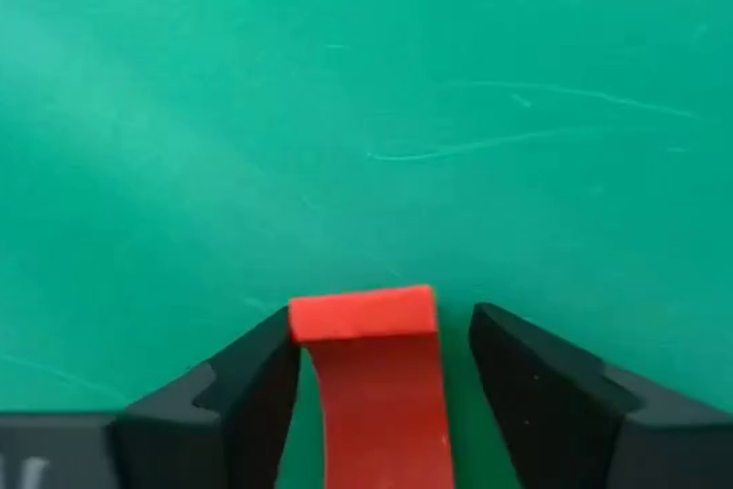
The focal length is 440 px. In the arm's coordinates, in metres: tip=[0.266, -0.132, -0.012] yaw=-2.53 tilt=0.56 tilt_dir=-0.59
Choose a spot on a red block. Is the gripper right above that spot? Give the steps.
Red block: pixel (367, 367)
Going straight down, the gripper lands at: (387, 322)
Offset right in the picture ≈ -0.003 m
Offset up in the picture ≈ -0.010 m
Picture right, in the arm's axes = (cos(yaw), sin(yaw)) = (cos(-2.53), sin(-2.53)) = (-0.819, -0.574)
Picture up, in the arm's axes = (-sin(yaw), cos(yaw)) = (0.574, -0.819)
Move = offset right × picture right + offset up × picture up = -0.003 × (-0.819, -0.574) + (-0.010) × (0.574, -0.819) = (-0.003, 0.010) m
Goal = tip + move = (0.266, -0.132) + (-0.003, 0.010) = (0.263, -0.122) m
Distance to move = √((-0.003)² + 0.010²) = 0.010 m
Lined up (within 0.02 m)? 0.010 < 0.02, so yes
